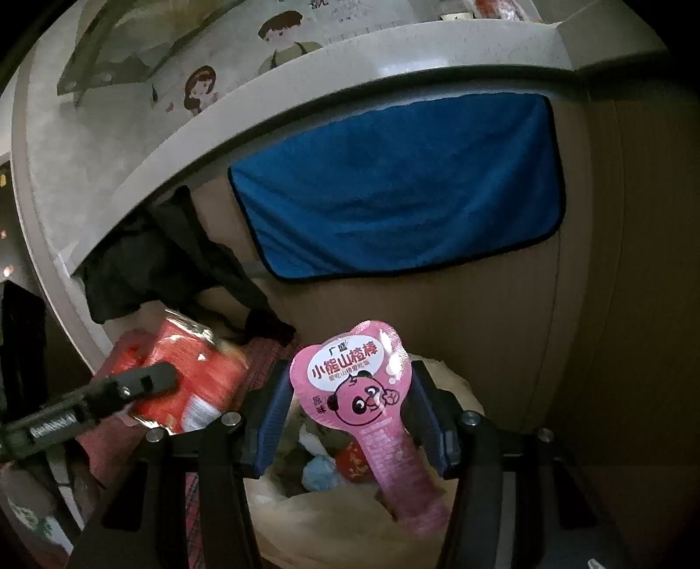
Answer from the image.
Which has the larger distance to the camera, the pink panda snack wrapper at pixel [365, 394] or the point at [326, 128]?
[1] the pink panda snack wrapper at pixel [365, 394]
[2] the point at [326, 128]
Answer:
2
Which has the larger distance to the camera, the point at [550, 422] or the point at [159, 222]?
[1] the point at [159, 222]
[2] the point at [550, 422]
Answer:
2
Which has the larger distance to the camera, the point at [504, 437] or the point at [226, 184]?
[1] the point at [226, 184]
[2] the point at [504, 437]
Answer:
1
Which has the larger distance to the camera, the point at [458, 328] or the point at [542, 291]?
[1] the point at [458, 328]
[2] the point at [542, 291]
Answer:
1
Please give distance of the point at [326, 128] from the pink panda snack wrapper at pixel [365, 394].
[1] 113 mm
[2] 241 mm
Answer:
2
